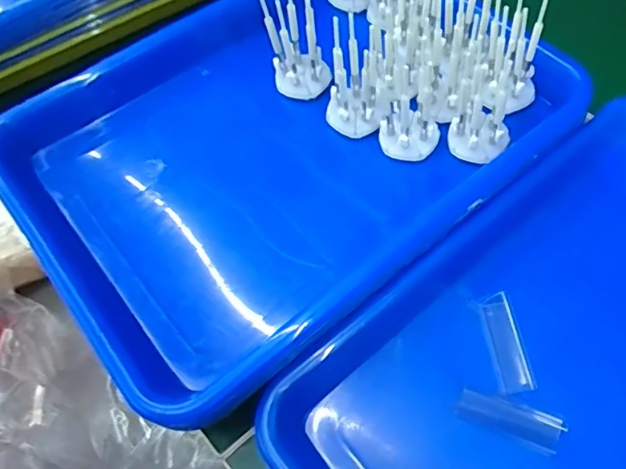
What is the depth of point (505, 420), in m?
0.277
